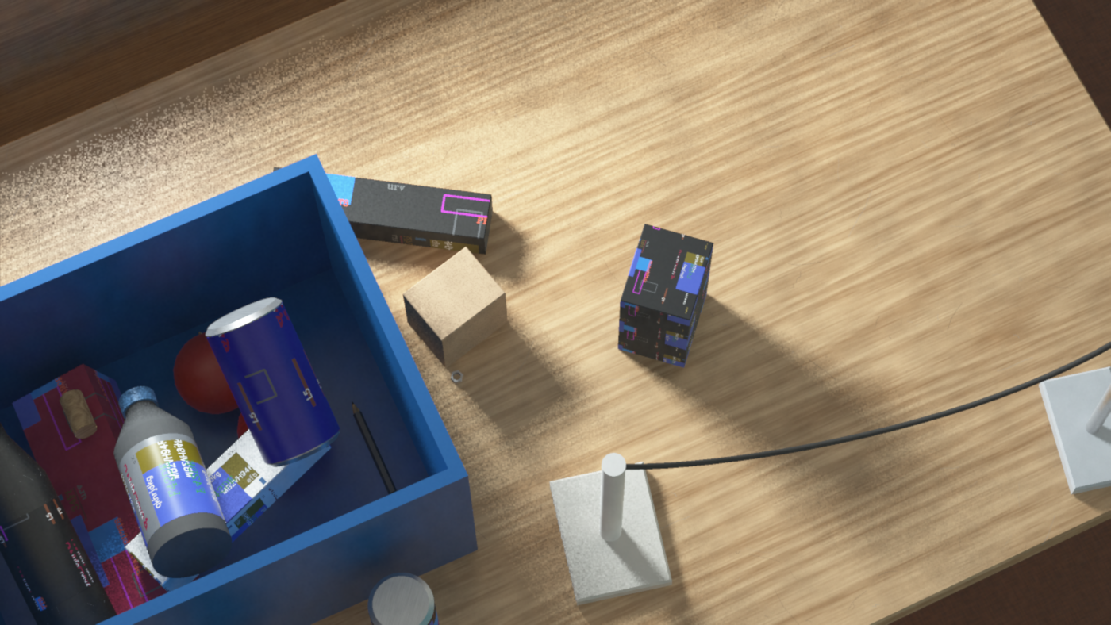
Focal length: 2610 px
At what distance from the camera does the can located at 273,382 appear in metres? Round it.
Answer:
It's roughly 2.0 m from the lens.
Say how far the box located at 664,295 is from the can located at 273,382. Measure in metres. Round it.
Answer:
About 0.3 m apart.
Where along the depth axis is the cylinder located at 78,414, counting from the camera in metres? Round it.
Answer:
Roughly 2.2 m.
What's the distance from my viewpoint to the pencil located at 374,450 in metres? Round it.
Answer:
Its depth is about 2.2 m.
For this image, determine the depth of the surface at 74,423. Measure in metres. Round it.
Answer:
Close to 2.2 m.
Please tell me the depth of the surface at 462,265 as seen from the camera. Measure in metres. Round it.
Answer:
2.2 m from the camera.
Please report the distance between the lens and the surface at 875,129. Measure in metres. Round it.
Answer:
Maybe 2.4 m.
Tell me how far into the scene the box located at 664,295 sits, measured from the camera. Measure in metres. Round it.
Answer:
2.2 m.
